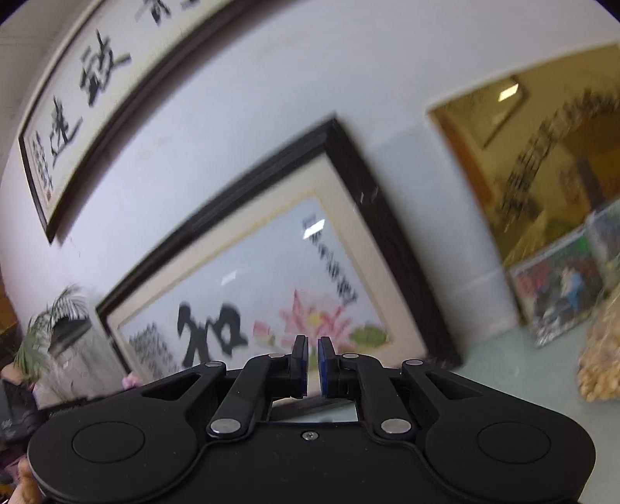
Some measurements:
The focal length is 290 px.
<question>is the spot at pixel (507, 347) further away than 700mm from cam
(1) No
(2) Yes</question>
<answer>1</answer>
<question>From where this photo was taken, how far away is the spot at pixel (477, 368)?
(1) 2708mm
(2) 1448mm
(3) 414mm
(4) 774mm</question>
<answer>3</answer>
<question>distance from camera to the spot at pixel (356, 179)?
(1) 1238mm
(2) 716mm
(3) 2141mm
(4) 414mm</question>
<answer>4</answer>
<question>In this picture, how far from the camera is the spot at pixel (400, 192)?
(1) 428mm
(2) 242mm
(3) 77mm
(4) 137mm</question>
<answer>1</answer>
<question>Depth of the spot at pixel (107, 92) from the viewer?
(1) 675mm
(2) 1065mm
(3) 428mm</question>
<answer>3</answer>
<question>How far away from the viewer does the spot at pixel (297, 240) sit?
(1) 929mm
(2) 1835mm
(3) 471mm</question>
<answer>3</answer>
